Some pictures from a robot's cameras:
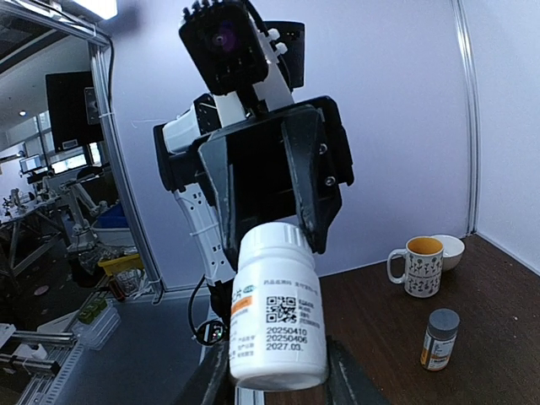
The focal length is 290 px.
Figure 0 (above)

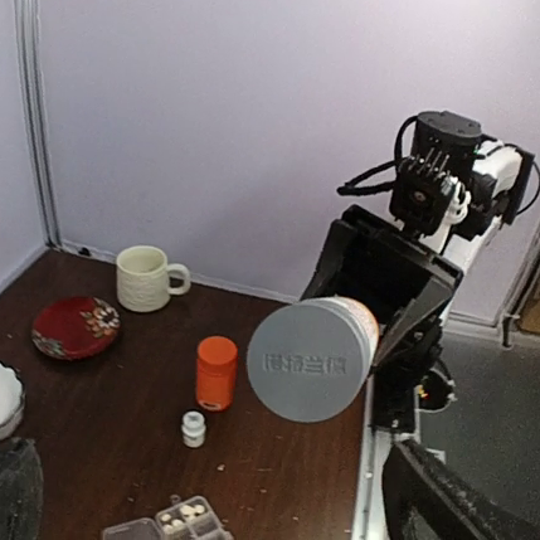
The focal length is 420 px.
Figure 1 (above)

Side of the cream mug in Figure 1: left.
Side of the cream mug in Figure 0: right.
